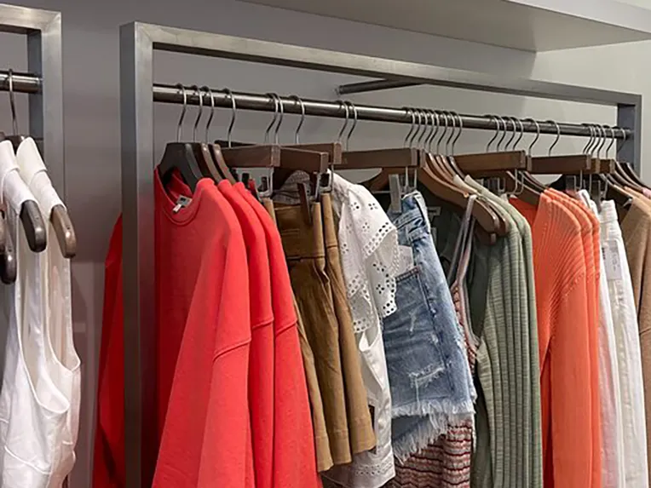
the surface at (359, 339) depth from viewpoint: 2.13 m
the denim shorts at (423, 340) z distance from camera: 2.22 m
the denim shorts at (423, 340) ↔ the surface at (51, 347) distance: 0.61 m
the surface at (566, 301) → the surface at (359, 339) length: 0.44 m
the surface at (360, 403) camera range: 2.08 m
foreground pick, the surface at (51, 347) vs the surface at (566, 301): the surface at (51, 347)
